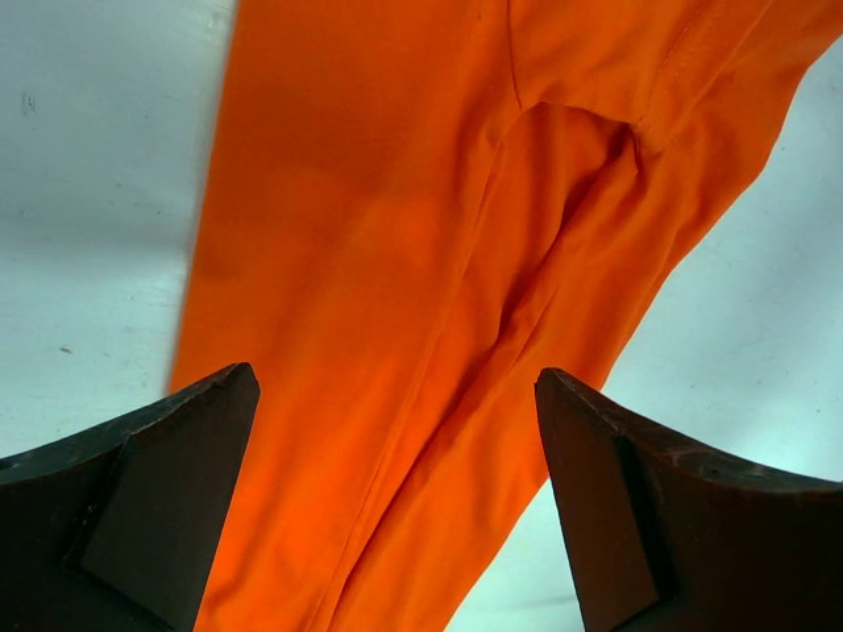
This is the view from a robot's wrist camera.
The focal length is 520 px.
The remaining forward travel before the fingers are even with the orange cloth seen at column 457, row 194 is 3.1 inches.
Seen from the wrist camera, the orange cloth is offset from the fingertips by 0.9 inches right.
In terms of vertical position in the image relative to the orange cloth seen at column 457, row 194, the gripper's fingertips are further down.
